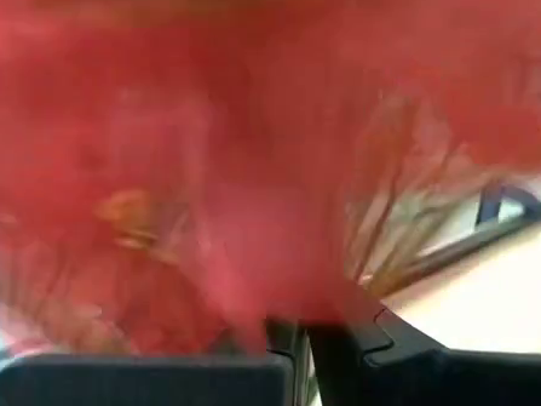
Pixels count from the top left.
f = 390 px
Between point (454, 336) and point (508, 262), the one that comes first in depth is point (454, 336).
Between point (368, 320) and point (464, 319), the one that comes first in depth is point (368, 320).
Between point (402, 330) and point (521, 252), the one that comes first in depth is point (402, 330).
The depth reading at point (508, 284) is 44.8 cm.
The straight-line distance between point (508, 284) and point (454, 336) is 12.8 cm.
